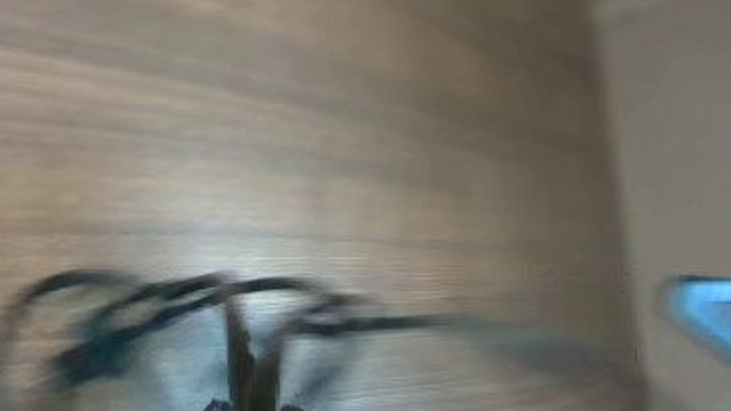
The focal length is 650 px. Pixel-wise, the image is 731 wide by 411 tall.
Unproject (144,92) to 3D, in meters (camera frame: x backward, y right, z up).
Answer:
(-0.383, -0.136, 0.070)

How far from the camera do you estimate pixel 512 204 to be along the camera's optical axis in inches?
27.53

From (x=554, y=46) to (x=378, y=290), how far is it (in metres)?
0.464

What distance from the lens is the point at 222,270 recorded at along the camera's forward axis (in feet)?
1.339

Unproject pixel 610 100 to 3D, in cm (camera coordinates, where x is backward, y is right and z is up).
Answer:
(-93.9, 32.4, 14.2)

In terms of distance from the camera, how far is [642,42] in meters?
0.923

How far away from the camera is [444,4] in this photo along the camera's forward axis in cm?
66.2

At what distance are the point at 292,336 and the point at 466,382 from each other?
210mm

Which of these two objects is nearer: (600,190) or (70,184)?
(70,184)

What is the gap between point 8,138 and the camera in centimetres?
31.5

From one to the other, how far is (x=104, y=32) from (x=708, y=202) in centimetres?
75.9

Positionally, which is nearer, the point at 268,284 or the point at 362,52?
the point at 268,284

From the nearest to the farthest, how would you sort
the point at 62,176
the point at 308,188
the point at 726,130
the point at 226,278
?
1. the point at 62,176
2. the point at 226,278
3. the point at 308,188
4. the point at 726,130

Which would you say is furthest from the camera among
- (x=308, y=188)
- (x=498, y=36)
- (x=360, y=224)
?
(x=498, y=36)

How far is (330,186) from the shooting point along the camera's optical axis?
496 mm

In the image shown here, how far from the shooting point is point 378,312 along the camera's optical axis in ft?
1.694

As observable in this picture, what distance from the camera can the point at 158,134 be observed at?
1.267ft

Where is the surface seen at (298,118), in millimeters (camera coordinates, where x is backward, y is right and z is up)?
(-483, -51, 65)

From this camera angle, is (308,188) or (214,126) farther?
(308,188)

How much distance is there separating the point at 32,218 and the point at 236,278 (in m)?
0.139

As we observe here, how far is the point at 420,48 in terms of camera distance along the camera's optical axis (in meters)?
0.617

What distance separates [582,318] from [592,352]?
0.140ft

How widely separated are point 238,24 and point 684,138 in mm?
652
